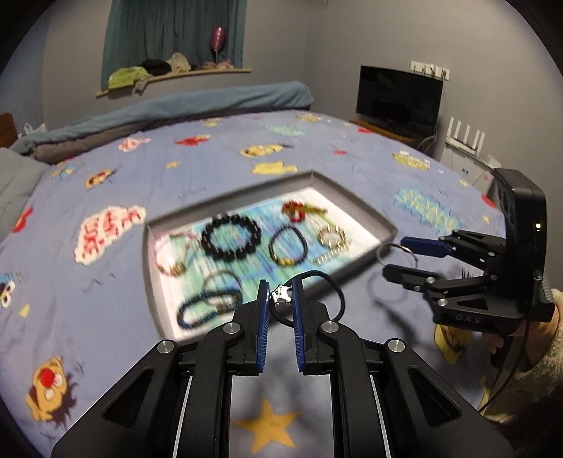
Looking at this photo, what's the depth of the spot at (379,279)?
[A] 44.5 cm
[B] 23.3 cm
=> [B]
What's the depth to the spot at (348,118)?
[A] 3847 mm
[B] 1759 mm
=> [B]
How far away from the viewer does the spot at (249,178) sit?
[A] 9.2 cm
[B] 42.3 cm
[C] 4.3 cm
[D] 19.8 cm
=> [B]
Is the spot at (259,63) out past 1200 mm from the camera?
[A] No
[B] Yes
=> [B]
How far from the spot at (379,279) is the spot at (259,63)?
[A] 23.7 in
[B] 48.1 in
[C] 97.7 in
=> [C]
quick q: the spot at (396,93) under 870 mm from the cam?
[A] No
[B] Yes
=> [A]
